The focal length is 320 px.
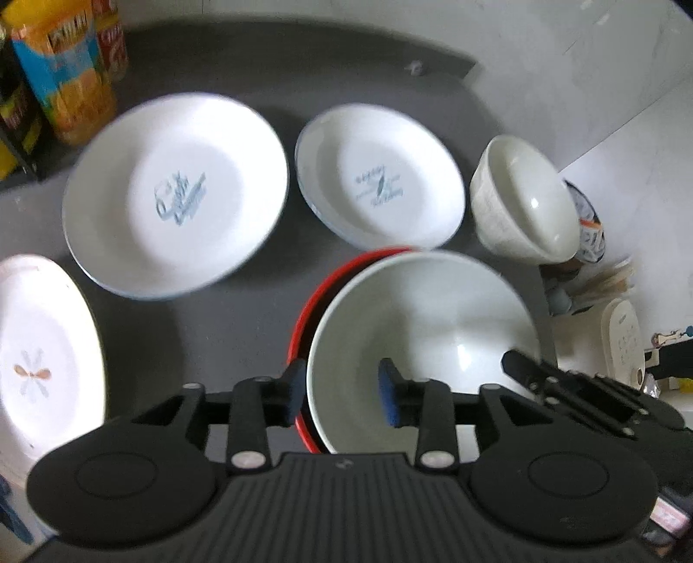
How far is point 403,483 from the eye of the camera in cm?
5.1

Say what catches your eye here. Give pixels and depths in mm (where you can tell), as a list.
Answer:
- flower plate (37, 359)
- white bowl (426, 334)
- red bowl (306, 312): 186 mm

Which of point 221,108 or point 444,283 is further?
point 221,108

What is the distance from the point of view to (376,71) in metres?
0.384

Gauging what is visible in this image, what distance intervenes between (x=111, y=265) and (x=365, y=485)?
0.831 feet

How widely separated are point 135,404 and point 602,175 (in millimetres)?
1099

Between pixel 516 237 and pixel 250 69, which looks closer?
pixel 516 237

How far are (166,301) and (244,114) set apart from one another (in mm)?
185

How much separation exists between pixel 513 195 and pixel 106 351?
482 mm

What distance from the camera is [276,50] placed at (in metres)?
0.346

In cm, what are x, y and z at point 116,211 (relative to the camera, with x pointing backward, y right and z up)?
(-23.8, -20.9, 7.2)

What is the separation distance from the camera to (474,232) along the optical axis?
13.68 inches

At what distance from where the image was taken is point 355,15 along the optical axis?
1.066ft

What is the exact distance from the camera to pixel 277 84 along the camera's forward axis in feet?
1.081

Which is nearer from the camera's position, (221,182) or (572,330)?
(221,182)

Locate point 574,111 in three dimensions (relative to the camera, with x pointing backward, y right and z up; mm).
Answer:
(-521, 542, 416)

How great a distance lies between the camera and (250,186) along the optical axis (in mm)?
271

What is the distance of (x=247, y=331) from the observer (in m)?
0.251
